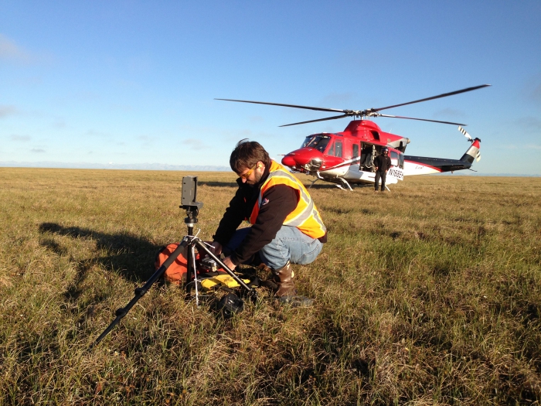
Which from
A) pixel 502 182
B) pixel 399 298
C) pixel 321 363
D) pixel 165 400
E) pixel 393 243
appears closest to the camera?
pixel 165 400

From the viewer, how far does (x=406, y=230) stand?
6.65m

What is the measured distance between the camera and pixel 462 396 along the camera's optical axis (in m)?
2.06

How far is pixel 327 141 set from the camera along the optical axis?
15305 mm

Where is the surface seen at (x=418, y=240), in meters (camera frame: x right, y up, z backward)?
(2.45, -0.61, -5.78)

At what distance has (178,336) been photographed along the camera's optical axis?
2533 millimetres

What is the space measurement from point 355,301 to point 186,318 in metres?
1.52

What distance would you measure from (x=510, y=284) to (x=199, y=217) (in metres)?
6.10

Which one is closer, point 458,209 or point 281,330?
point 281,330

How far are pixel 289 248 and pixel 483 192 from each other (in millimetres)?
18382

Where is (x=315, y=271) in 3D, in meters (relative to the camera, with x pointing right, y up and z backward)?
(0.54, -0.81, -4.18)

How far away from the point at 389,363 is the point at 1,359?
8.11ft

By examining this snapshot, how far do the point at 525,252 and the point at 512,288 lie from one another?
5.56 ft

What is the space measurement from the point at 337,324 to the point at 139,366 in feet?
4.98

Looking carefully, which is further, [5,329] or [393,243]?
[393,243]

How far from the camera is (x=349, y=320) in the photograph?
2887 millimetres

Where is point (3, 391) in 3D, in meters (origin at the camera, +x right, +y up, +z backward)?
(-1.46, -1.03, -1.92)

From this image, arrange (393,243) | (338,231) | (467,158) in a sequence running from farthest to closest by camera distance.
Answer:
(467,158) → (338,231) → (393,243)

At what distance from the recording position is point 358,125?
16344mm

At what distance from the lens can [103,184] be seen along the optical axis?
1969cm

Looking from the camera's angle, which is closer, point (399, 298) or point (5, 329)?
point (5, 329)

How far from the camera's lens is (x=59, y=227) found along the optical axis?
6211 mm

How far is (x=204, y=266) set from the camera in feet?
10.1
